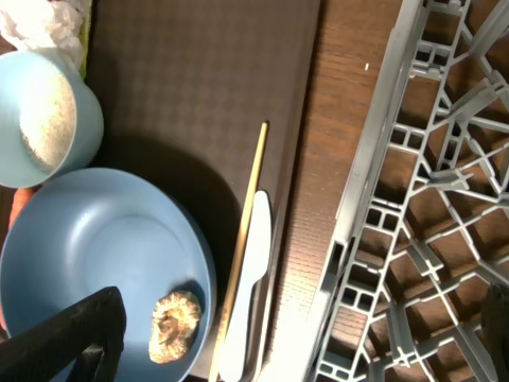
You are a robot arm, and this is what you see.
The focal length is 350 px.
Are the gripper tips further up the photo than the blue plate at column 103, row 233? No.
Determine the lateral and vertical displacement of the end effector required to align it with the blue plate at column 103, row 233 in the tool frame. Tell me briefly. The gripper should go 7.7 inches left and 4.1 inches down.
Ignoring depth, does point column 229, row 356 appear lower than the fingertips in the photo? Yes.
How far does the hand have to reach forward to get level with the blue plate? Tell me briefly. Around 8.2 inches to go.
